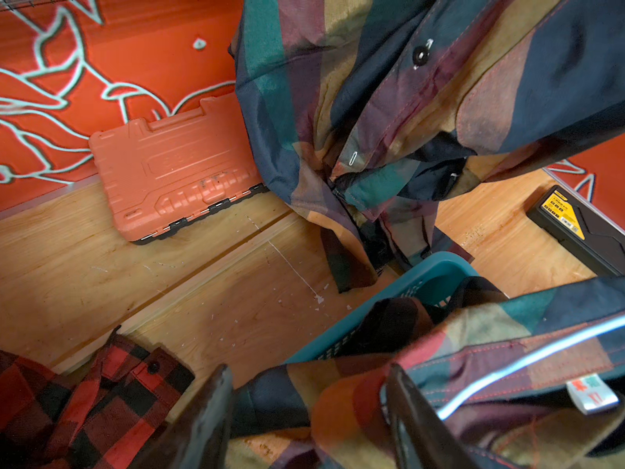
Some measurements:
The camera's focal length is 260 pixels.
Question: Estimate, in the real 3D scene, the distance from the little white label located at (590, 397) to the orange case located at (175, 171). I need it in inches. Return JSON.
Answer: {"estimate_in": 18.1}

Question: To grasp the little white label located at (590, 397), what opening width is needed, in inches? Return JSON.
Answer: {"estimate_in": 0.7}

